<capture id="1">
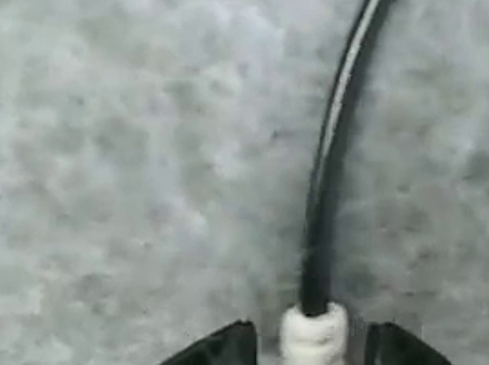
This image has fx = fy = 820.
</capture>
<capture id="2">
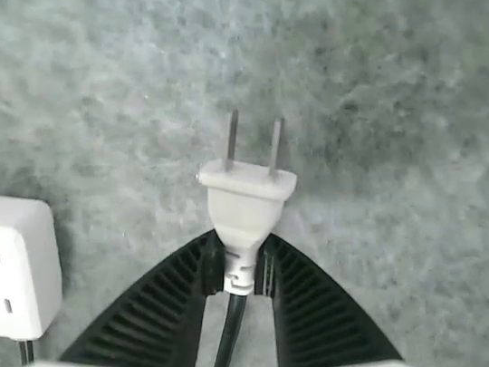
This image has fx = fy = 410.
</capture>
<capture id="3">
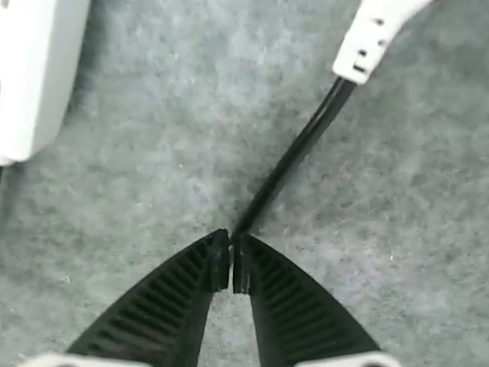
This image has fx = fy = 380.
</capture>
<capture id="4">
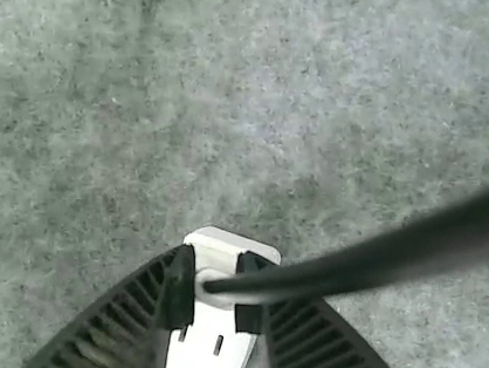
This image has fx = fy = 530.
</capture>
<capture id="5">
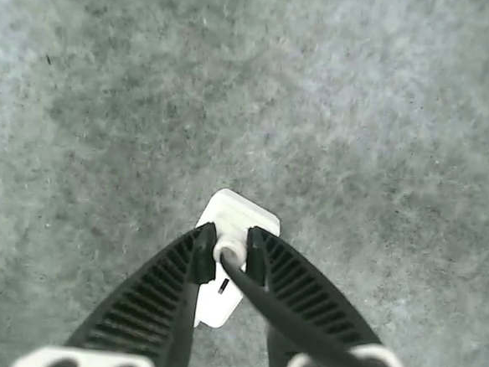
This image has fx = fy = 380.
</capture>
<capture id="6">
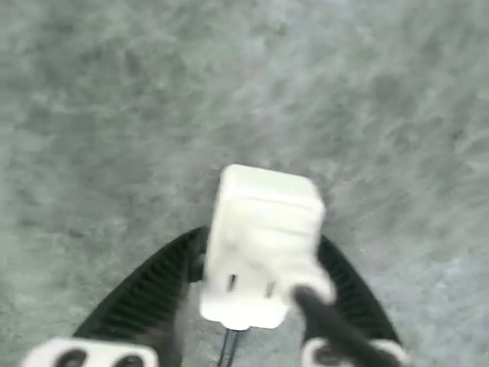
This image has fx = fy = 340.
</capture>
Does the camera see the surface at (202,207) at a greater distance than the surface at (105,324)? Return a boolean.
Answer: true
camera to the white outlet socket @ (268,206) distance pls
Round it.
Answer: 0.09 m
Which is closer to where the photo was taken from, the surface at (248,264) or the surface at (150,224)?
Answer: the surface at (248,264)
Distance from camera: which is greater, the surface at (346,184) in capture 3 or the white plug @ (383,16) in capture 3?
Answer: the surface at (346,184) in capture 3
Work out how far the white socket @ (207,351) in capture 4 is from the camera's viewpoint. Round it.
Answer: 0.16 m
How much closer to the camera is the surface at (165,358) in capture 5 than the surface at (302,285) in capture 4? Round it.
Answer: 0.03 m
